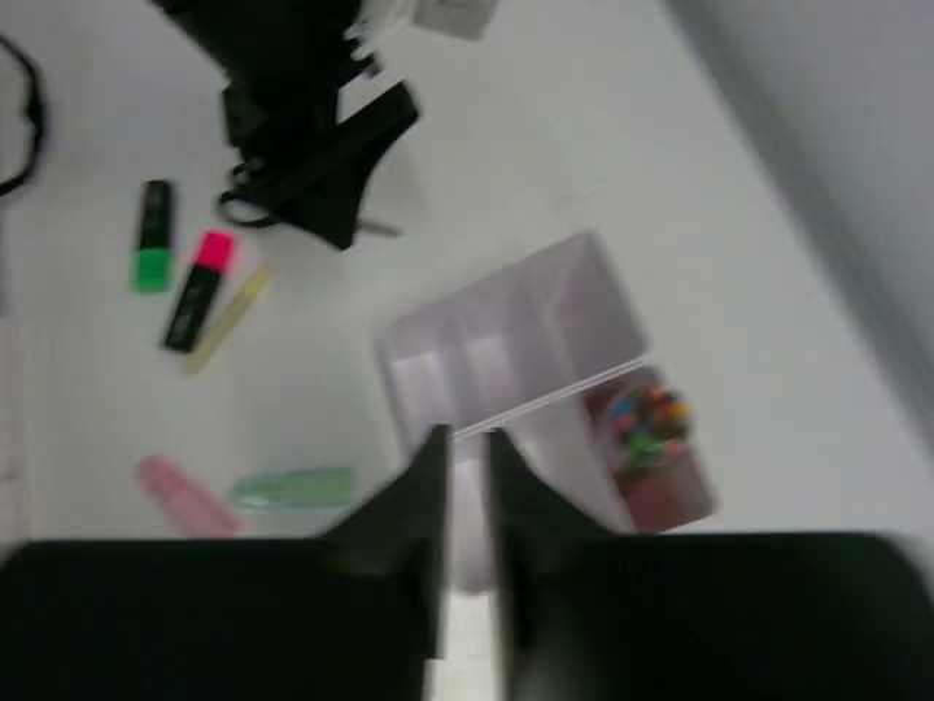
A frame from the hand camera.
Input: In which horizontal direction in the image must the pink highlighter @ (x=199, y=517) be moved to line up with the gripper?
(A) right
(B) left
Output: A
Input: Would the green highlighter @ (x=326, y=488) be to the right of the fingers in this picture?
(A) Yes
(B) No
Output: B
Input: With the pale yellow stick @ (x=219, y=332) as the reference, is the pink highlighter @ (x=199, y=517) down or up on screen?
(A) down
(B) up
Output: A
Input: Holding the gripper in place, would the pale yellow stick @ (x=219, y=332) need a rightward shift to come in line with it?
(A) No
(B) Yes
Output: B
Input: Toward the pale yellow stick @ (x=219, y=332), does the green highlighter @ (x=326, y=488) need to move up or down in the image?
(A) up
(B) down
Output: A
